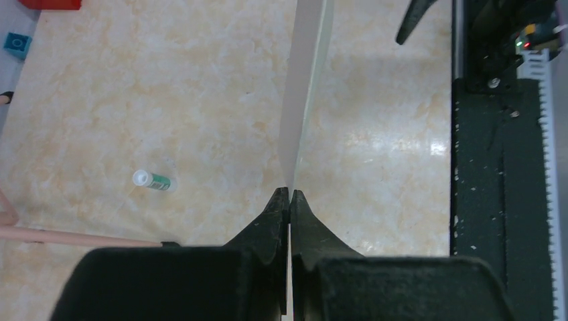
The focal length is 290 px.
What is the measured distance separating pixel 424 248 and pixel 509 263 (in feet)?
0.341

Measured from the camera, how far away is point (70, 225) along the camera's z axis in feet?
1.405

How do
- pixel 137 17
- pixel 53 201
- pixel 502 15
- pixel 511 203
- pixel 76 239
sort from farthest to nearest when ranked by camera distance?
pixel 137 17 > pixel 53 201 > pixel 511 203 > pixel 502 15 > pixel 76 239

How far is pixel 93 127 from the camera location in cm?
45.9

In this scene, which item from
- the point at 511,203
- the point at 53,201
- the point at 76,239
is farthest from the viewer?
the point at 53,201

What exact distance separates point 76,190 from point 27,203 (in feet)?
0.263

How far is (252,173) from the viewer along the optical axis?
0.422m

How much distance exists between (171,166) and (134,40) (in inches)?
9.24

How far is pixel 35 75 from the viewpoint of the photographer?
0.489 meters

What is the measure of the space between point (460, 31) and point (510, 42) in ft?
0.221

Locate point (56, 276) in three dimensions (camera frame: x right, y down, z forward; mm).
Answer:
(-336, 168, 414)

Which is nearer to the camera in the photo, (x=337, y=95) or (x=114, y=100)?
(x=337, y=95)

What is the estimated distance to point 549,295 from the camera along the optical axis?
1.162ft

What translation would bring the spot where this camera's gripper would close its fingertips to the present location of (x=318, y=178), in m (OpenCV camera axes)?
(0.043, 0.006, 0.265)

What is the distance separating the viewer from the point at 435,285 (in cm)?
3.1

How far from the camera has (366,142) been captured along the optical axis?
419 mm

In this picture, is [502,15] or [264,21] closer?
[502,15]

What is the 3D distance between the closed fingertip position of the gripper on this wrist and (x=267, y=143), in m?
0.286

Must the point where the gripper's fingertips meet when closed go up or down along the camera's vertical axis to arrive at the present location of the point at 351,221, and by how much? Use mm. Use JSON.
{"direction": "down", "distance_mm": 65}

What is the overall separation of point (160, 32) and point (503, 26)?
51.2cm

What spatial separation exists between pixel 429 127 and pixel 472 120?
0.201 ft

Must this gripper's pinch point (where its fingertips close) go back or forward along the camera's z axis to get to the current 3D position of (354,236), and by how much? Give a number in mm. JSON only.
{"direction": "forward", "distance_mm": 244}

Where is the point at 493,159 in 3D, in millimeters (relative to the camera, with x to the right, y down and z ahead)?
(283, -1, 397)

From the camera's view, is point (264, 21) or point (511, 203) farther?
point (264, 21)

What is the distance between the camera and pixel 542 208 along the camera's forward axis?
37.6cm

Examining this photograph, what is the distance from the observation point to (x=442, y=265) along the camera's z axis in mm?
32

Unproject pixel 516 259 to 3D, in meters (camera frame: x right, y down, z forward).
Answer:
(0.291, 0.127, 0.365)
